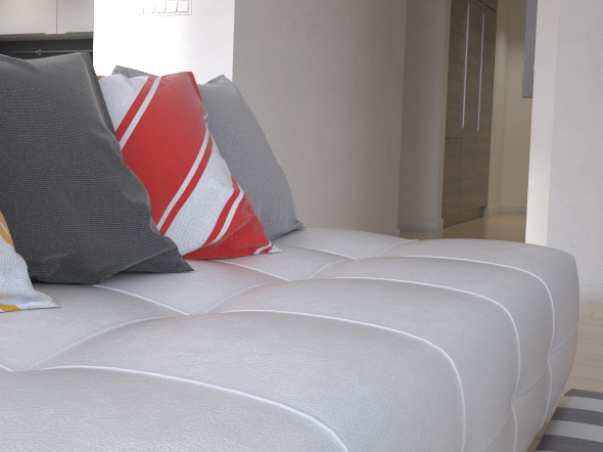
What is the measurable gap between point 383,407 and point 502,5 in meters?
8.71

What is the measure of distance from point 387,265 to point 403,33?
4600mm

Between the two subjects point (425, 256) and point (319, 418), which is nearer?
point (319, 418)

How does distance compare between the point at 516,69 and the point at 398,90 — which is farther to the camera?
the point at 516,69

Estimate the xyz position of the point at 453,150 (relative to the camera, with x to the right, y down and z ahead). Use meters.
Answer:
(1.26, -0.63, 7.70)

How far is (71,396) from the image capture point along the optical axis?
2.65ft

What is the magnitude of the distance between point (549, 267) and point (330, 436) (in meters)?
1.40

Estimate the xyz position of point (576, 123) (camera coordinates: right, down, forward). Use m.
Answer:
(1.20, -0.45, 4.08)

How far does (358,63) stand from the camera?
17.8 ft

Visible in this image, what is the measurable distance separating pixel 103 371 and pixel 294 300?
1.66 ft

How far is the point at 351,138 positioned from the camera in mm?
5389

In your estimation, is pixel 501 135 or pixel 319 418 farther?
pixel 501 135

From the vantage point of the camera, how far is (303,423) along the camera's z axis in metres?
0.87

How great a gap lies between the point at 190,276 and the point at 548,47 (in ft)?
9.55

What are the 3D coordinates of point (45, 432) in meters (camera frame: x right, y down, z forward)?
(-0.20, 0.16, 0.71)

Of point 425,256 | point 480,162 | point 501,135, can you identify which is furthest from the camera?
point 501,135

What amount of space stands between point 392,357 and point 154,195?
2.37 ft

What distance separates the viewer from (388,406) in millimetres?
998

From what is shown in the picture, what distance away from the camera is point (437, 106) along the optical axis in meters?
7.26

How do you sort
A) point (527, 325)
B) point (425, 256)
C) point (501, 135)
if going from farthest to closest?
point (501, 135), point (425, 256), point (527, 325)

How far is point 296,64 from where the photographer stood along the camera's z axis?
4.58 meters

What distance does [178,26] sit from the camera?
403cm

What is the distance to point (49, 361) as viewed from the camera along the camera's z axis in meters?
1.06
